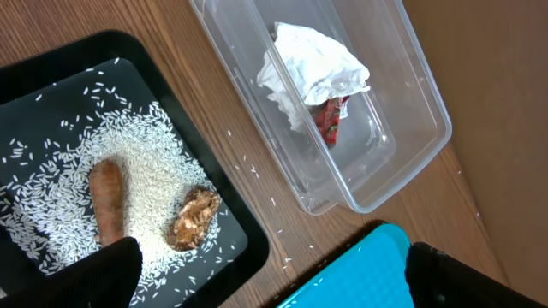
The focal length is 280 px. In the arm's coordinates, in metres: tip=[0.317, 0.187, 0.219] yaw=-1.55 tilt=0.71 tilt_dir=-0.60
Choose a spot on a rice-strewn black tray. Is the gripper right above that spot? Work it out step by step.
Rice-strewn black tray: at (48, 78)
Where the gripper would land: (182, 206)
Offset right in the picture: about -0.120 m
Offset up in the picture: about 0.115 m
Picture right, in the arm's axes = (cos(yaw), sin(yaw)) = (cos(-1.55), sin(-1.55)) = (0.021, -1.000)
Picture up, in the arm's axes = (-sin(yaw), cos(yaw)) = (1.000, 0.021)
Move = offset right * picture right + offset up * picture up = -0.120 * (0.021, -1.000) + 0.115 * (1.000, 0.021) = (0.112, 0.122) m
Goal = tip + move = (0.317, 0.187) + (0.112, 0.122) = (0.429, 0.309) m
Distance to move = sqrt(0.112^2 + 0.122^2) = 0.166 m
Lined up (within 0.02 m)? 0.166 >= 0.02, so no
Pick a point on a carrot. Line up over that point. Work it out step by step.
Carrot: at (105, 176)
Where the gripper would land: (182, 206)
Offset right in the picture: about -0.067 m
Offset up in the picture: about 0.027 m
Picture right, in the arm's axes = (cos(yaw), sin(yaw)) = (cos(-1.55), sin(-1.55)) = (0.021, -1.000)
Picture up, in the arm's axes = (-sin(yaw), cos(yaw)) = (1.000, 0.021)
Move = offset right * picture right + offset up * picture up = -0.067 * (0.021, -1.000) + 0.027 * (1.000, 0.021) = (0.026, 0.068) m
Goal = tip + move = (0.317, 0.187) + (0.026, 0.068) = (0.343, 0.255) m
Distance to move = sqrt(0.026^2 + 0.068^2) = 0.073 m
Lined up before moving (within 0.02 m)? 0.073 >= 0.02, so no
